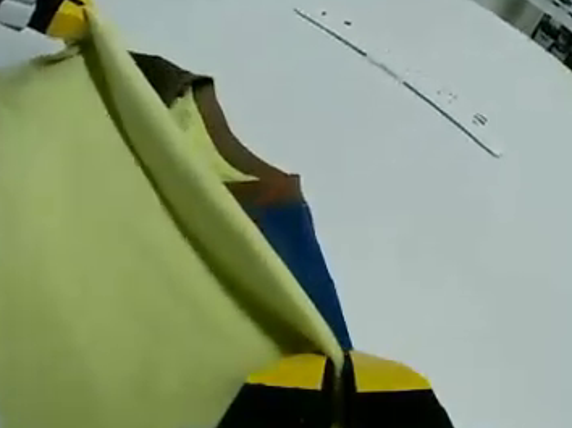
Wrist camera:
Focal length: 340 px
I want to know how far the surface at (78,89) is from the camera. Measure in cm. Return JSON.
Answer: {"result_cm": 20.2}
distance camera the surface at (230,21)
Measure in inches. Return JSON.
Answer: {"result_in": 12.9}
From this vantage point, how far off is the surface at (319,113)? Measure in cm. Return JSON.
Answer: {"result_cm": 25.5}
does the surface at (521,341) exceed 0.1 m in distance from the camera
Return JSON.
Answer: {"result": true}
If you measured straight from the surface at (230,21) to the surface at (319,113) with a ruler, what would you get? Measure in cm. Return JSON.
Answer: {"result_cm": 17.6}
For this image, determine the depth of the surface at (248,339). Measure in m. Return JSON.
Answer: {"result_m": 0.137}
